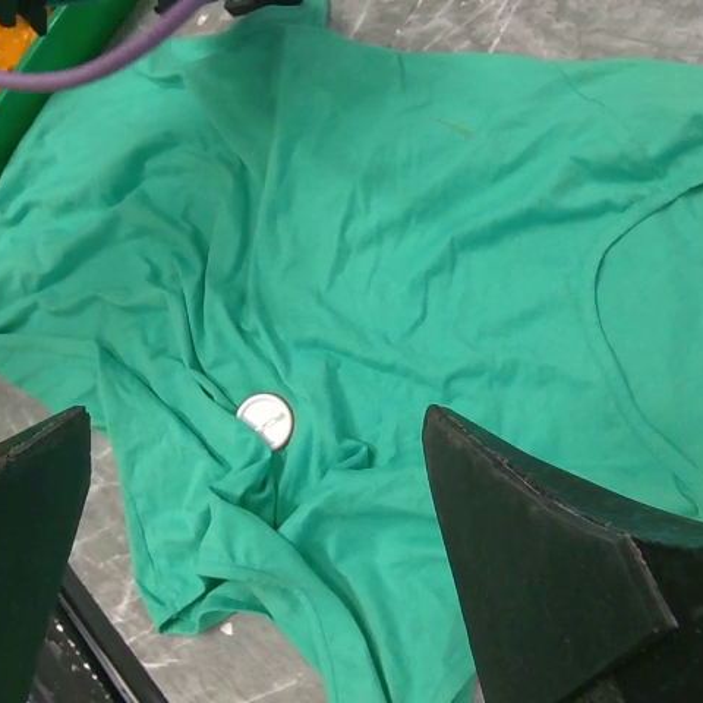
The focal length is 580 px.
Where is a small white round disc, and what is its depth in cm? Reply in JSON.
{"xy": [267, 413], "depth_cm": 40.9}
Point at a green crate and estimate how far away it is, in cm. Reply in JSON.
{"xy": [81, 30], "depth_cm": 52.4}
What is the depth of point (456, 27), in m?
0.406
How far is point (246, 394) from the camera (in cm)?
41.9
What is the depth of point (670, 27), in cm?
34.8
